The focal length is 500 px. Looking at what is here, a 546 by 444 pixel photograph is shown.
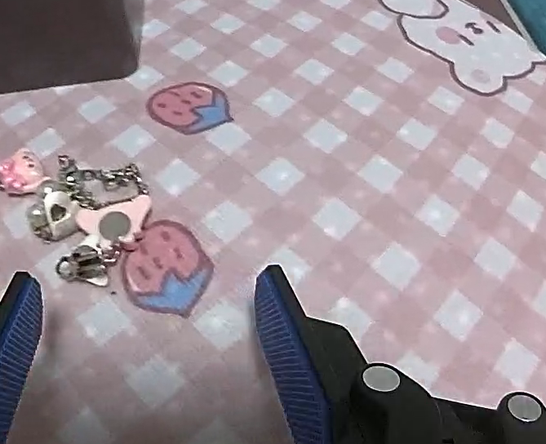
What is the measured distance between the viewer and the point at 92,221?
0.156m

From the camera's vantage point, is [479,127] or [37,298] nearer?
[37,298]

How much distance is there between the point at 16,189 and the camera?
6.20 inches

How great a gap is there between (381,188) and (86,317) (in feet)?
0.333

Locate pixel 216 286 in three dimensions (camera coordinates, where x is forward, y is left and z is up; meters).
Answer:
(0.146, 0.016, -0.019)

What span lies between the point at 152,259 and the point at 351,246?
6.1 cm

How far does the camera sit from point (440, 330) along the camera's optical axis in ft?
0.458

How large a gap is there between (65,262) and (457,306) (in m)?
0.121

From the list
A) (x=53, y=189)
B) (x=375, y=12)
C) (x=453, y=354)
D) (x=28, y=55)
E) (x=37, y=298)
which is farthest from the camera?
(x=375, y=12)

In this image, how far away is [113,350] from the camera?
13.4 centimetres

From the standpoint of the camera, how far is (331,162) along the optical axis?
172 mm

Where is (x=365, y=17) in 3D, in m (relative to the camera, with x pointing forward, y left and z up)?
(0.218, -0.046, 0.092)

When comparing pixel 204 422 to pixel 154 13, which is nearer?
pixel 204 422

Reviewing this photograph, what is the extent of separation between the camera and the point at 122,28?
7.01 inches

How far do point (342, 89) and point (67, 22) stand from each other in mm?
109

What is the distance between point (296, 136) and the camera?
0.178m

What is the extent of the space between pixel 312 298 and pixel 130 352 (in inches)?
2.10

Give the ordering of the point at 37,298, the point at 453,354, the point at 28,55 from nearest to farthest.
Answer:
the point at 37,298 < the point at 453,354 < the point at 28,55

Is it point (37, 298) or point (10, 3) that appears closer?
point (37, 298)

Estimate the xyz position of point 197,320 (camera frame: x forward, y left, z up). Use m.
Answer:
(0.140, 0.021, -0.028)

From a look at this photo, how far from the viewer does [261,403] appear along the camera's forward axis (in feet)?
0.419

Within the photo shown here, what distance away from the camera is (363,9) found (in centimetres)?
22.2

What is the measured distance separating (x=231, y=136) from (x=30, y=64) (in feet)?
0.291
